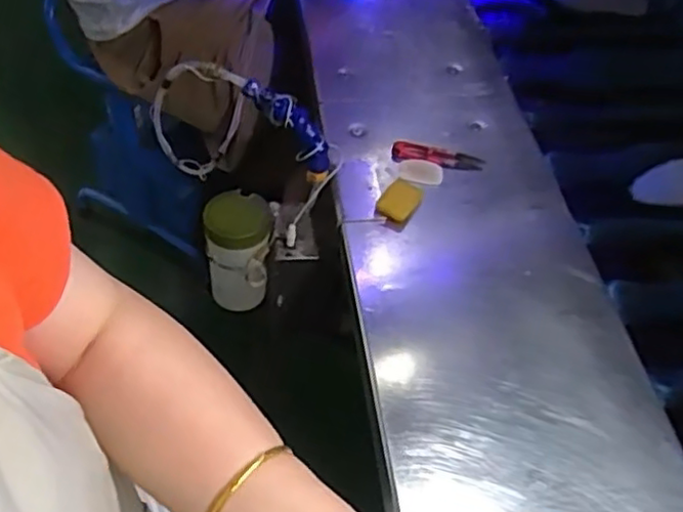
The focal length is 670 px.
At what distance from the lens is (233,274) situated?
761 mm

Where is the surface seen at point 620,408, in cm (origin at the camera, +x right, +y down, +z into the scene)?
(23.0, 12.8, 60.8)

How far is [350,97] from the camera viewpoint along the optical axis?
2.776 feet

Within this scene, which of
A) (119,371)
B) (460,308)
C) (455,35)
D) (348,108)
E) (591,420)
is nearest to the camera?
(119,371)

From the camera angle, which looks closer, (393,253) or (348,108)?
(393,253)

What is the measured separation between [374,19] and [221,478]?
2.600 ft

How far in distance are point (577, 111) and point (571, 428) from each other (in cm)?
52.4

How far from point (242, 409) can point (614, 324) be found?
0.435m

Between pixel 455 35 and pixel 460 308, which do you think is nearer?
pixel 460 308

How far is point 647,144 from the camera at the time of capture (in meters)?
0.897

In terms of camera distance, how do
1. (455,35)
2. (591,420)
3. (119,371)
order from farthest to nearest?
(455,35) → (591,420) → (119,371)

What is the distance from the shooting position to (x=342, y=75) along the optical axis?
2.846 ft

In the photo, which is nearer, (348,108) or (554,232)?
(554,232)

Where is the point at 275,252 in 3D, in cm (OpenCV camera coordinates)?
(-7.5, -0.4, 75.0)

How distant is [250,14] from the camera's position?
3.514 ft

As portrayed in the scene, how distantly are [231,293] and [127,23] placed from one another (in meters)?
0.522

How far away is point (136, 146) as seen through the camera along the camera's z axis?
1.332 metres

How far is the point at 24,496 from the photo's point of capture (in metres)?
0.208

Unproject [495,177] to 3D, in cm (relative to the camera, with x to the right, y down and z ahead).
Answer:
(16.4, -8.6, 76.4)

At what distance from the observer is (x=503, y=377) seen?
60.6cm

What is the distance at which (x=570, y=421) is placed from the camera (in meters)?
0.590

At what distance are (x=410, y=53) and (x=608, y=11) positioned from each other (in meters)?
0.341

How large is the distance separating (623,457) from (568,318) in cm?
13.2
